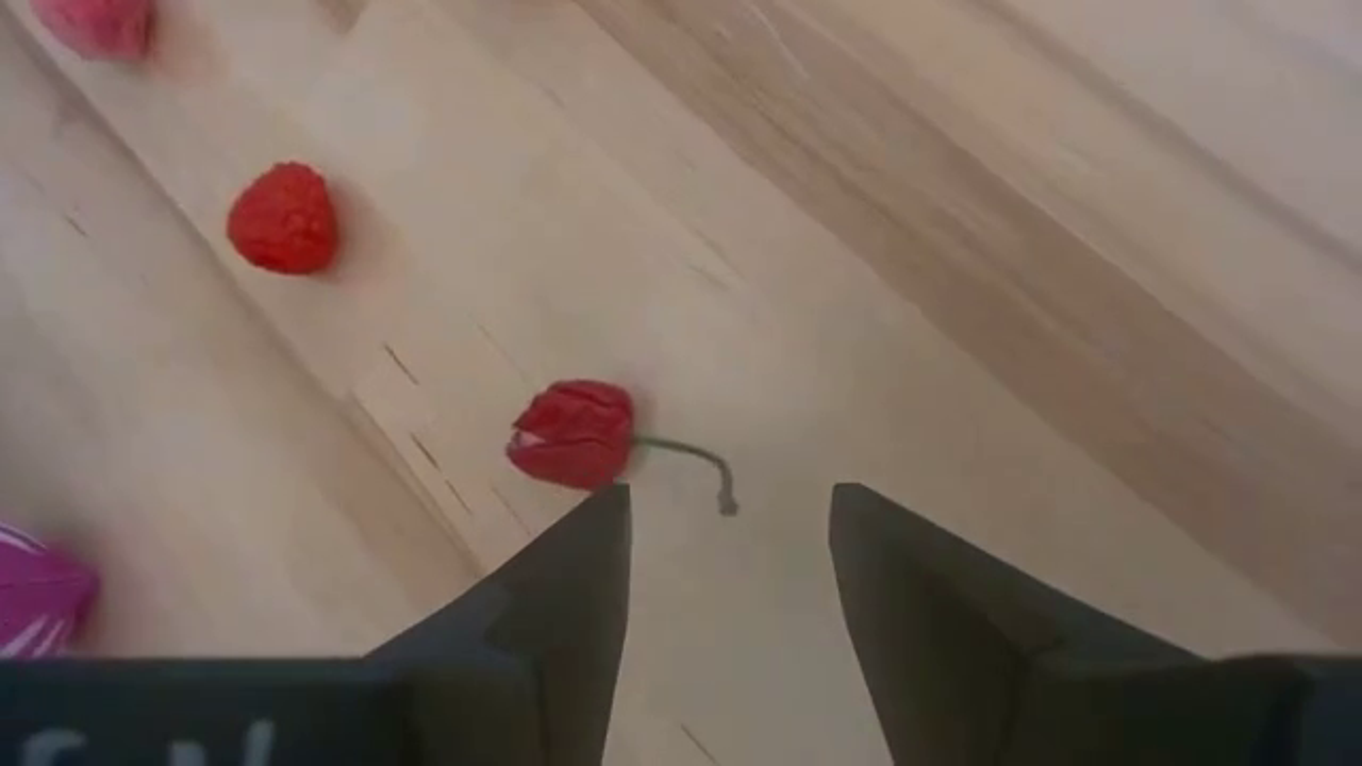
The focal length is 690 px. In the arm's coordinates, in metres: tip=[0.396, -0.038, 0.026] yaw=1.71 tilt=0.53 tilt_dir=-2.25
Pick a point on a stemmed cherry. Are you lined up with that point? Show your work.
Stemmed cherry: pixel (575, 433)
Spot straight below the gripper: (794, 480)
Error right in the image ≈ -0.042 m
Error up in the image ≈ 0.010 m
Image right, in the arm's axes = (cos(yaw), sin(yaw)) = (cos(1.71), sin(1.71)) = (-0.139, 0.990)
Image up, in the arm's axes = (-sin(yaw), cos(yaw)) = (-0.990, -0.139)
Move = error right * image right + error up * image up = -0.042 * (-0.139, 0.990) + 0.010 * (-0.990, -0.139) = (-0.004, -0.043) m
New position = tip + move = (0.396, -0.038) + (-0.004, -0.043) = (0.392, -0.081) m
Length of the move = sqrt((-0.004)^2 + (-0.043)^2) = 0.043 m
Lined up (within 0.02 m)? 0.043 >= 0.02, so no
